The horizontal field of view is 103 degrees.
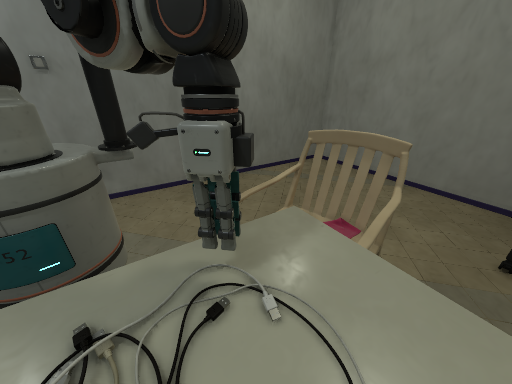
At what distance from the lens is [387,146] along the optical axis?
32.75 inches

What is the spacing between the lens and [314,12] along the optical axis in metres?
2.561

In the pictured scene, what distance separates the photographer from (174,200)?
82.19 inches

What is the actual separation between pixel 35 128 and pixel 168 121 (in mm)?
1905

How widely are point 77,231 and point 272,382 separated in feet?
1.608

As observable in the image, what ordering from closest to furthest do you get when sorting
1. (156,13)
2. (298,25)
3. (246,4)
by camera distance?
(156,13)
(246,4)
(298,25)

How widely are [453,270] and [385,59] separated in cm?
233.8

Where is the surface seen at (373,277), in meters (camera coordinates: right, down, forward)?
(0.186, 0.136, 0.323)

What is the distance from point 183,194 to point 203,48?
2170mm

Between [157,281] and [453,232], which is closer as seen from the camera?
[157,281]

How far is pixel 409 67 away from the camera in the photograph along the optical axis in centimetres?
220.6

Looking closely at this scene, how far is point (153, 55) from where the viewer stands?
21.2cm

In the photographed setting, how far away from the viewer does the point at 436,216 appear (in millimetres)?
1833

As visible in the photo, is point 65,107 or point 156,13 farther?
point 65,107

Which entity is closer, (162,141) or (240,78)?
(162,141)

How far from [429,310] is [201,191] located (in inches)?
13.38

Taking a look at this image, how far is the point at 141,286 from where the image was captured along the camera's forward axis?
306 millimetres

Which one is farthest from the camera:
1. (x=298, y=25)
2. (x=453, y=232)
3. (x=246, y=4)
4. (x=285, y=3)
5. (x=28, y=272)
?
(x=298, y=25)

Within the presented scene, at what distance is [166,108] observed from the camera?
2.083 m

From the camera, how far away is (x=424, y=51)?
2.074m

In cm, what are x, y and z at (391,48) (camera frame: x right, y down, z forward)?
(153.5, -162.5, 230.5)

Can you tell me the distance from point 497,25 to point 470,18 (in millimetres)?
215

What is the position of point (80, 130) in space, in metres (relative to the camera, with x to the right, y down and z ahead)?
(-1.547, -0.542, 1.794)
